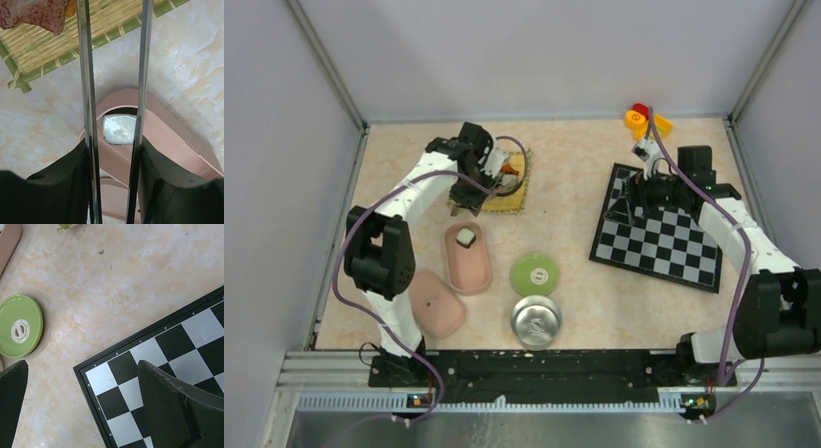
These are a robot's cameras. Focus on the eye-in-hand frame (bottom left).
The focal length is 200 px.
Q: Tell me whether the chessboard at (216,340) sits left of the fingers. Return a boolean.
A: false
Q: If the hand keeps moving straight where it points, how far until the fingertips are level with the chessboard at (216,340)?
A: 64 mm
